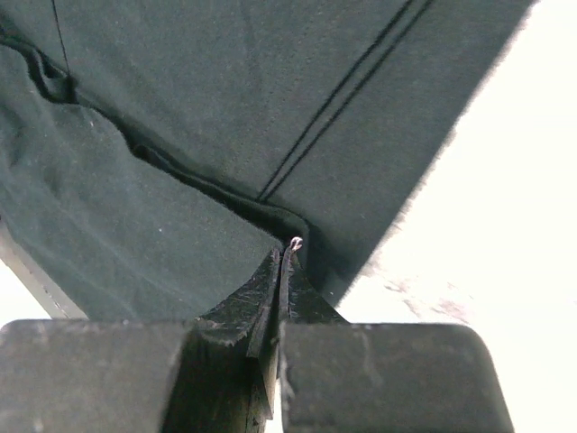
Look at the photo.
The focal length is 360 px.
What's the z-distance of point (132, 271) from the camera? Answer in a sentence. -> From where the picture was taken, point (132, 271) is about 26.0 cm away.
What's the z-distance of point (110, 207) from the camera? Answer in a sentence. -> From where the picture was taken, point (110, 207) is about 24.2 cm away.
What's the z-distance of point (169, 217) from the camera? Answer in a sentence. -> From where the picture was taken, point (169, 217) is about 20.7 cm away.
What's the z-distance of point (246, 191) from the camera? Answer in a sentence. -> From where the picture was taken, point (246, 191) is about 17.8 cm away.
